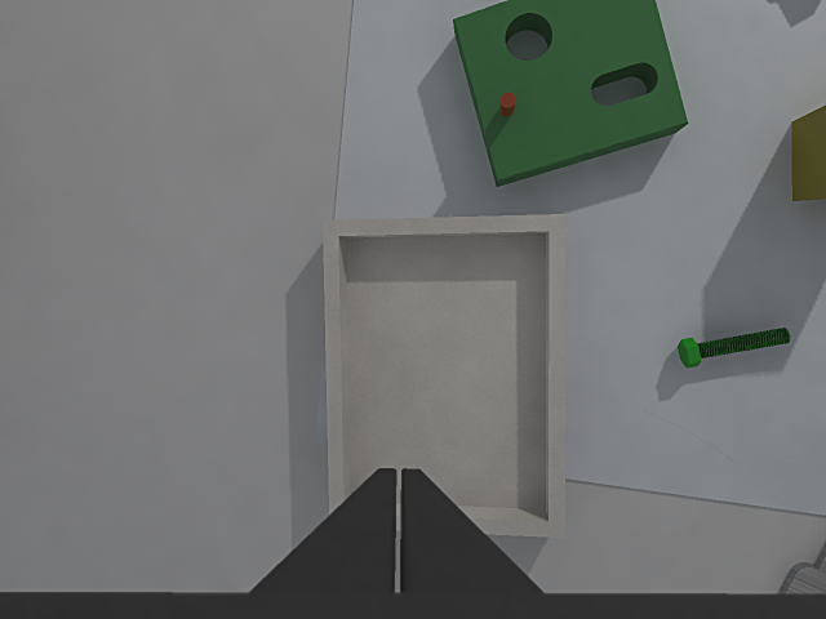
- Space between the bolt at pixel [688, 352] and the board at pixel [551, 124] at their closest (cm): 7.3
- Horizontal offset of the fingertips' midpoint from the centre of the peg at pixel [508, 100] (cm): 11.0
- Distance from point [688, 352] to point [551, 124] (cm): 9.4
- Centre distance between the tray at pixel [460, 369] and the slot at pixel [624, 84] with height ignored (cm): 12.0
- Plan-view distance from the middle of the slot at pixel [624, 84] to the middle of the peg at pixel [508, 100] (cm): 4.0
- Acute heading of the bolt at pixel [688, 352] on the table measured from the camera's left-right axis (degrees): 12
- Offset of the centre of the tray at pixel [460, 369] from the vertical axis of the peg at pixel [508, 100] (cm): 9.8
